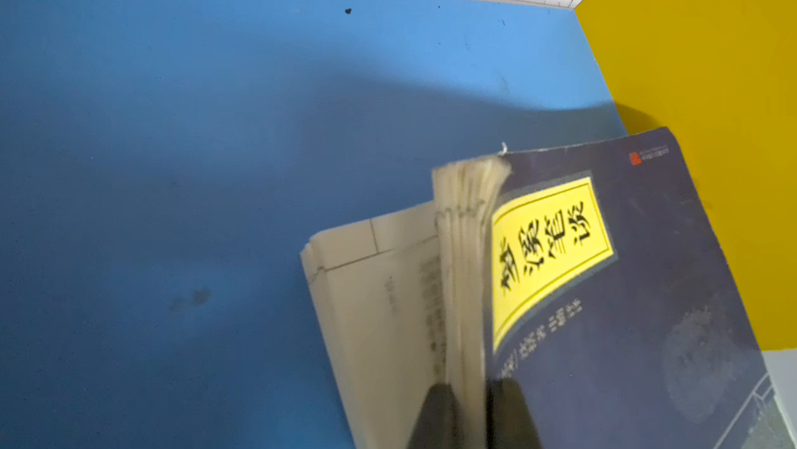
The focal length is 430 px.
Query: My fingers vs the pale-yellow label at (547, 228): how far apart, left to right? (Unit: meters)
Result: 0.027 meters to the right
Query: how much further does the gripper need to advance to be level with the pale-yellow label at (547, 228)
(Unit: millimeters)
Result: 48 millimeters
